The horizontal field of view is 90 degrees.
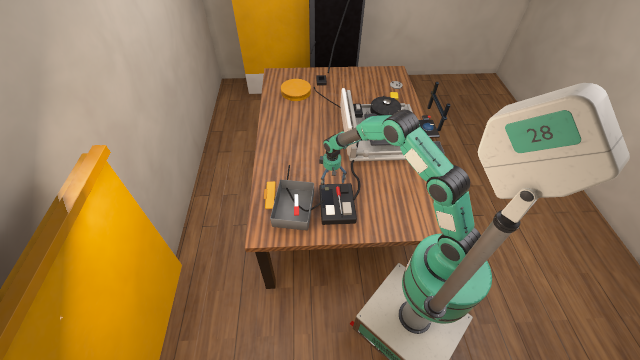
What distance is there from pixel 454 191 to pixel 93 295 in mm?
1321

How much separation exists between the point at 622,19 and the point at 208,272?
391.8 cm

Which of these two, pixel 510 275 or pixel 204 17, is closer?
pixel 510 275

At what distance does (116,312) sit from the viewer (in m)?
1.251

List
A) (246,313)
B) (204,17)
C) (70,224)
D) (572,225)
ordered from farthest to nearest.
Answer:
1. (204,17)
2. (572,225)
3. (246,313)
4. (70,224)

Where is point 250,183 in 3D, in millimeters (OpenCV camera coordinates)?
(-664, 33, 3043)

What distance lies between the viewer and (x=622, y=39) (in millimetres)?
2620

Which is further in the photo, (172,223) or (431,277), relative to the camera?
(172,223)

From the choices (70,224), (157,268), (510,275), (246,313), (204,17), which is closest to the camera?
(70,224)

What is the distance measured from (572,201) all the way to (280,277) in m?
2.743

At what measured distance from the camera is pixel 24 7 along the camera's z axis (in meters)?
1.228

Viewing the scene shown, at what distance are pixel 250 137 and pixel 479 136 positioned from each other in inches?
99.02

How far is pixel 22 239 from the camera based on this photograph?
1185 millimetres

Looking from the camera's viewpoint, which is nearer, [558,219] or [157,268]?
[157,268]

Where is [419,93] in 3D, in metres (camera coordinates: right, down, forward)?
(1.257, -1.093, 4.024)

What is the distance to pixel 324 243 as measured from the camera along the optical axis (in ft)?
6.002

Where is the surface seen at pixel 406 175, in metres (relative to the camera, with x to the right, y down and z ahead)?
(0.590, -0.031, 2.172)

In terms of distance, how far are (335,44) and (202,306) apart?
2.620m

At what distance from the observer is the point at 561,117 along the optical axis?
1.866 feet

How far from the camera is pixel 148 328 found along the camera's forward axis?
4.898 feet

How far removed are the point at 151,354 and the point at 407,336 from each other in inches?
54.08

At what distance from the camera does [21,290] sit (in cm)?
83.3

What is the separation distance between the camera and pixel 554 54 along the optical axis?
10.927ft
